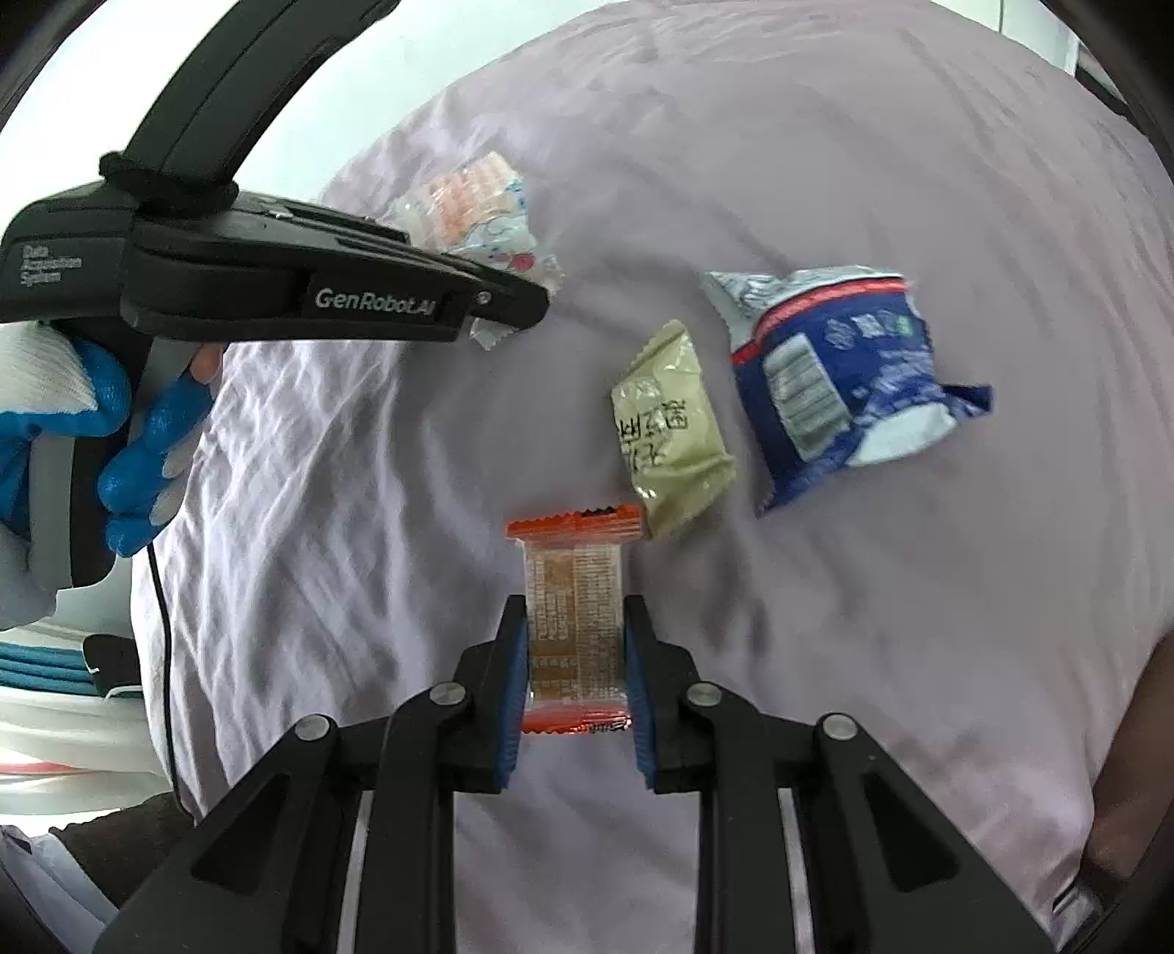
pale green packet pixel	671,434
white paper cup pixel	not visible
